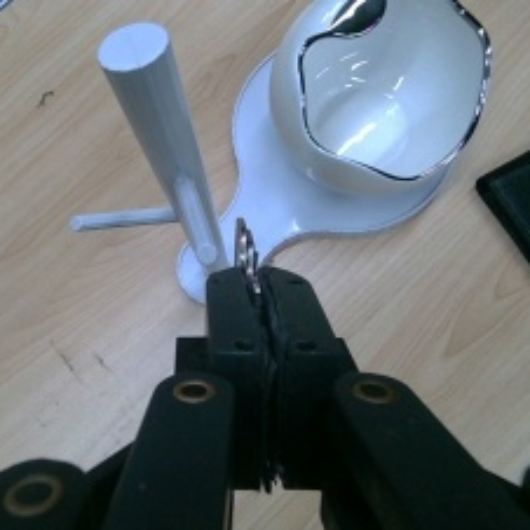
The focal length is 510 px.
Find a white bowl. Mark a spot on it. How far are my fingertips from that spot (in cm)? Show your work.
Where the fingertips would meet: at (245, 315), depth ~ 11.4 cm
White bowl: at (378, 90), depth ~ 38.0 cm
Ahead = object depth - fingertip depth = 38.0 - 11.4 = 26.6 cm
Right of the fingertips ~ 12.3 cm
Down from the fingertips ~ -15.1 cm
Straight-line distance = sqrt(ahead**2 + right**2 + down**2) = sqrt(26.6**2 + 12.3**2 + (-15.1)**2) = 33.0 cm
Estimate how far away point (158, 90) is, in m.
0.138
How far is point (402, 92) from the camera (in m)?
0.373
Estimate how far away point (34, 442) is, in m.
0.372
